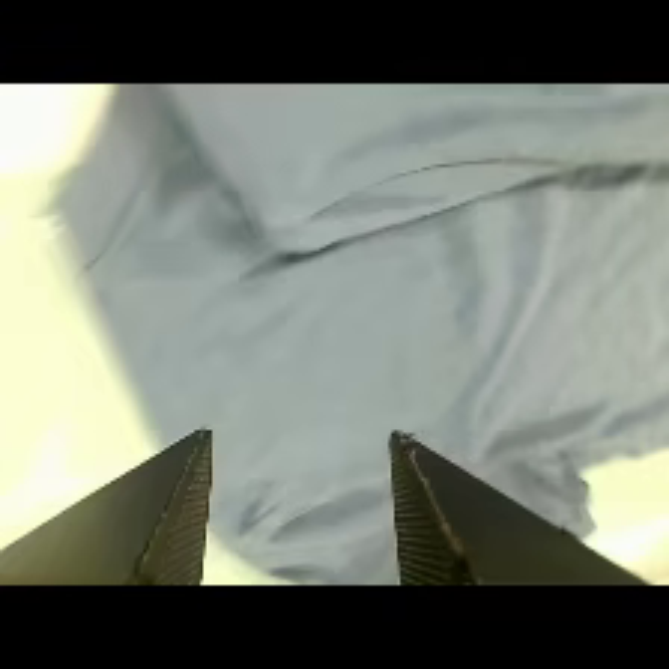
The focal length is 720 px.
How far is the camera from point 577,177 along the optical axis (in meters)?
0.36

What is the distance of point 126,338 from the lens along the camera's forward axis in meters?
0.30

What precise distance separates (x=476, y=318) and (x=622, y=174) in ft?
0.35

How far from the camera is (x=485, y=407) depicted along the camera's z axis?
1.320ft

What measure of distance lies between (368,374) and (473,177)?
4.20 inches

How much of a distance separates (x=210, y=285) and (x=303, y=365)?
64 millimetres

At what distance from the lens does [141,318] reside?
296 millimetres

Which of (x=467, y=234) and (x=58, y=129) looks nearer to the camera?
(x=58, y=129)

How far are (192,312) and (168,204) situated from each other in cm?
4.8

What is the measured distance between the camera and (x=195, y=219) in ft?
0.94

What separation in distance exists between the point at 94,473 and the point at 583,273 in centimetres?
27.3

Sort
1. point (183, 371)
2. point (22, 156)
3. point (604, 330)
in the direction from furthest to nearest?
point (604, 330)
point (183, 371)
point (22, 156)

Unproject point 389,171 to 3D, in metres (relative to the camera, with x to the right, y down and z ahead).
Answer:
(0.034, -0.077, 0.315)

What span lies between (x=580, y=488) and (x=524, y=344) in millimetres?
135

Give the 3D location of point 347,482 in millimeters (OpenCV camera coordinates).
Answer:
(19, 72, 382)

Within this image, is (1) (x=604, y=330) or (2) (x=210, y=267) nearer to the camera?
(2) (x=210, y=267)

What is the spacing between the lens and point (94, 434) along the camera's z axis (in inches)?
12.15

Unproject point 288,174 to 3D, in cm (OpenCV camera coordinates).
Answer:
(-1.0, -7.1, 29.7)

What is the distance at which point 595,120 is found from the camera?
34.8 cm

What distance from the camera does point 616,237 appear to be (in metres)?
0.39

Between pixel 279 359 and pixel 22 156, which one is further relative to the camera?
pixel 279 359

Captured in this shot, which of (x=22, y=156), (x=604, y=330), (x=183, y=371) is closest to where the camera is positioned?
(x=22, y=156)

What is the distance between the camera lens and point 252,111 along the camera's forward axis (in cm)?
27.9
